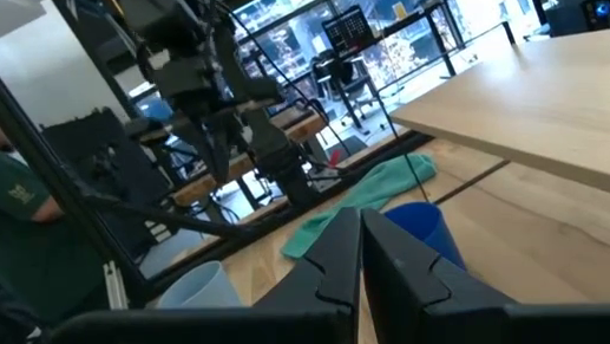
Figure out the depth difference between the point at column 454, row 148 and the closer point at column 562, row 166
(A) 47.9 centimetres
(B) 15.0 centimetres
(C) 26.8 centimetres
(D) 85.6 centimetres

A

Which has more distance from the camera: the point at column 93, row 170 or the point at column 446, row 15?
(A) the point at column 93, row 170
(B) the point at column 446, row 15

B

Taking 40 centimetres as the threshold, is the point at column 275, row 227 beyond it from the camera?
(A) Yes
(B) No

A

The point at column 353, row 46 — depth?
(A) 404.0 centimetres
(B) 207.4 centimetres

A

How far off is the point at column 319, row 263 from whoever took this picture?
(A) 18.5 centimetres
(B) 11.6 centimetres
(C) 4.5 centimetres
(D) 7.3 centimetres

D

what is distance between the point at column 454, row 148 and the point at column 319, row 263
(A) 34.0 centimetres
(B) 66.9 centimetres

B

